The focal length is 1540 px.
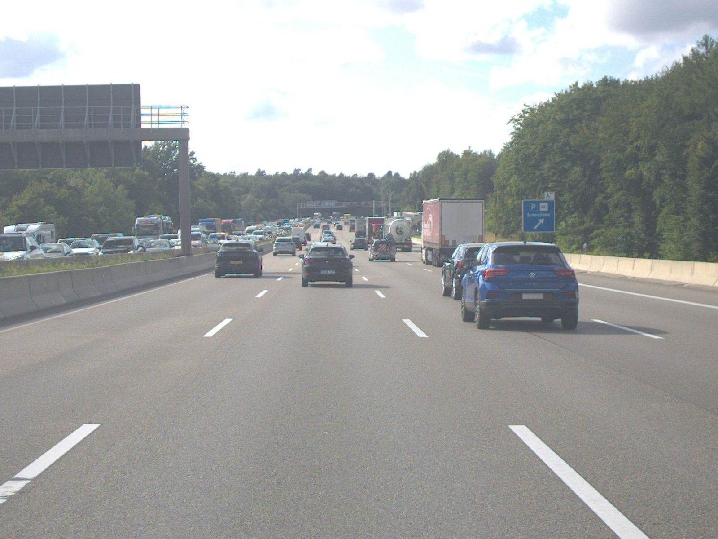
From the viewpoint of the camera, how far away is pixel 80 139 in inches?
3132

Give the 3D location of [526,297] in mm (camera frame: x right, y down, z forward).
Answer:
(2746, 457, 25289)

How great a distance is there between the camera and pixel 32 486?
9634mm

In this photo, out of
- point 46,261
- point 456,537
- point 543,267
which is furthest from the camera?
point 46,261

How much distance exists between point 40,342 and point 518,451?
42.1 feet

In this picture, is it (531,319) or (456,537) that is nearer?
(456,537)

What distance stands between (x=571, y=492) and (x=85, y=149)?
72.3 meters

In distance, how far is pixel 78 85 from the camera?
7951 cm

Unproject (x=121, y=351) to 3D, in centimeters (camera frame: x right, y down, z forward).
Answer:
(-327, 112, 2113)

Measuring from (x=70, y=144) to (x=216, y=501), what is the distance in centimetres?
7250

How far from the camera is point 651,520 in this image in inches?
336

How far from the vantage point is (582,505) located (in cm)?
904

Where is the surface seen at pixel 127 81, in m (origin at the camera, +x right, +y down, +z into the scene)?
(-11.99, -9.66, 79.51)

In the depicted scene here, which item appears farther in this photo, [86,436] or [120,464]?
[86,436]

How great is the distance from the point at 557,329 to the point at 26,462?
17.2 meters

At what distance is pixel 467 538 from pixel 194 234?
71.2 m

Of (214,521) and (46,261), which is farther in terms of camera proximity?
(46,261)

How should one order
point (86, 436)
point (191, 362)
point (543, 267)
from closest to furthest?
1. point (86, 436)
2. point (191, 362)
3. point (543, 267)

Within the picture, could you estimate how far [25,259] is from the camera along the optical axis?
37.5m

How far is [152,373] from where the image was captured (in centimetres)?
1766

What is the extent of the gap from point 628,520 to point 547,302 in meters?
16.8

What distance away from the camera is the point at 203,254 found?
7181cm

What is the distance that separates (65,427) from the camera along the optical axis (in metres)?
12.6
